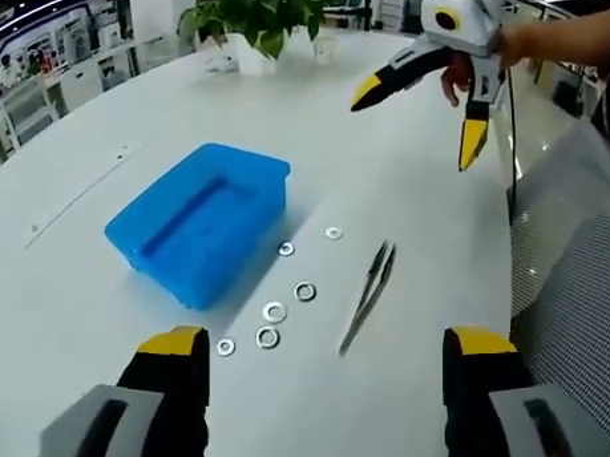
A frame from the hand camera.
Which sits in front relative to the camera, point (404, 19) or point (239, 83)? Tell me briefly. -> Point (239, 83), I think.
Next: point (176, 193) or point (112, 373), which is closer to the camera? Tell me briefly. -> It's point (112, 373).
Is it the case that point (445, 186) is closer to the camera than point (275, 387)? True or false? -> False.
